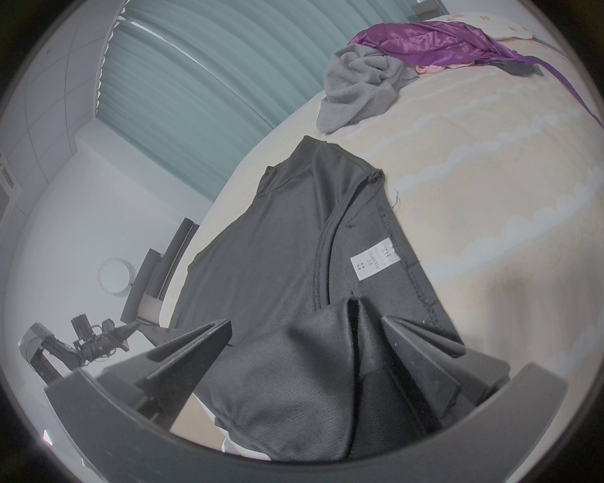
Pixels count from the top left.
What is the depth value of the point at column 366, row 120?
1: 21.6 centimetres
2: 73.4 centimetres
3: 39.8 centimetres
1
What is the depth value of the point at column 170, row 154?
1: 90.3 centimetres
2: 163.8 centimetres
2
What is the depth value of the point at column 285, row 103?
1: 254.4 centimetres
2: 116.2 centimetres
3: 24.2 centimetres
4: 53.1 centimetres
2
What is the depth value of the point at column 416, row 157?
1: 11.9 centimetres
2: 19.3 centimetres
1
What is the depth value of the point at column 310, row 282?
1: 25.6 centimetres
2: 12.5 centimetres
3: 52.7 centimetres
2
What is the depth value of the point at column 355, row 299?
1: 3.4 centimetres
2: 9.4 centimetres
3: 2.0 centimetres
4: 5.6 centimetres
2
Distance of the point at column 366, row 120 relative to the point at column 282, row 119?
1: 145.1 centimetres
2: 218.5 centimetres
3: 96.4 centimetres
1
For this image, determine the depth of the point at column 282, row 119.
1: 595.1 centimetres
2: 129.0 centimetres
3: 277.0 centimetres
2
